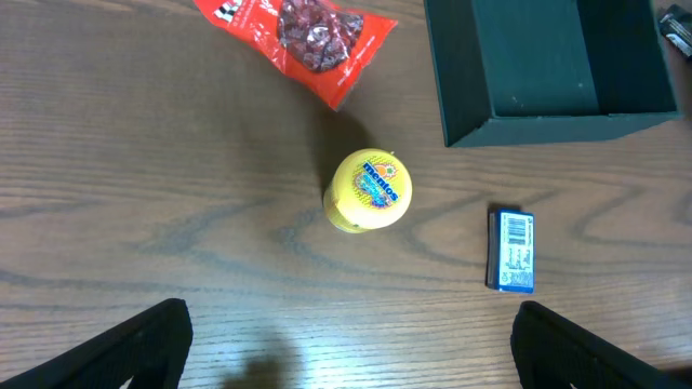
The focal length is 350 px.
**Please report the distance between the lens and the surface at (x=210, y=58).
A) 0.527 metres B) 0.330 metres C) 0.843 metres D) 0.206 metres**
B

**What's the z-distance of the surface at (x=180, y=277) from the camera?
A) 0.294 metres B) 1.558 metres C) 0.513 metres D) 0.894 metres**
A

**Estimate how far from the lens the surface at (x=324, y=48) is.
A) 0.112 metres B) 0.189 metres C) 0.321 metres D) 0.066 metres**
C

